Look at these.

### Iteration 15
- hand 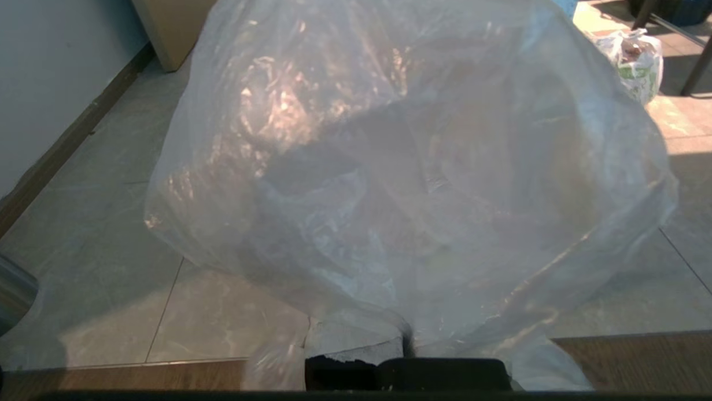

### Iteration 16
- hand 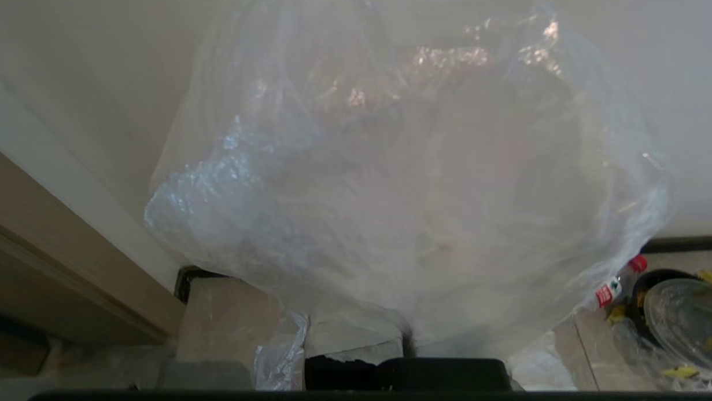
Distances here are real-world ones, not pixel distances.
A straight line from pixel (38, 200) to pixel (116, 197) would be 0.5 ft long.
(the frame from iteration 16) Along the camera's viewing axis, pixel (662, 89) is 1.5 ft out.
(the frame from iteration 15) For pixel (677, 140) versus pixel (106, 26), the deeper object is pixel (106, 26).
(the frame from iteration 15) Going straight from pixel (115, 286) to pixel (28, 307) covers 0.7 ft.
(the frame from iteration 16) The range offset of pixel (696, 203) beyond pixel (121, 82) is 0.7 ft.
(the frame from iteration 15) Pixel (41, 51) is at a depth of 4.1 ft.
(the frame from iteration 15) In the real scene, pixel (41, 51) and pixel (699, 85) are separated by 7.5 ft, point to point.
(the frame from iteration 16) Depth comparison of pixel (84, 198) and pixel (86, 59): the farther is pixel (84, 198).
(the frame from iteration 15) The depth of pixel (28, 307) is 2.9 ft.
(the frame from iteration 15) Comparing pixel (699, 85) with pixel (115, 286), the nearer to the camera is pixel (115, 286).
